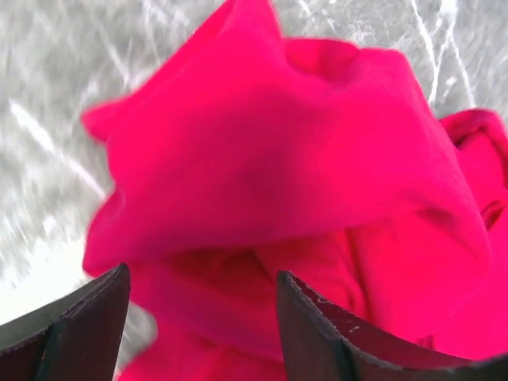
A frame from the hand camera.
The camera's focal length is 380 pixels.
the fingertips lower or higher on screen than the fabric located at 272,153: lower
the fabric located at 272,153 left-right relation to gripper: right
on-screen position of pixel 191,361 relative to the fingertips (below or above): below
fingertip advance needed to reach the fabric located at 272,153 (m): 0.03
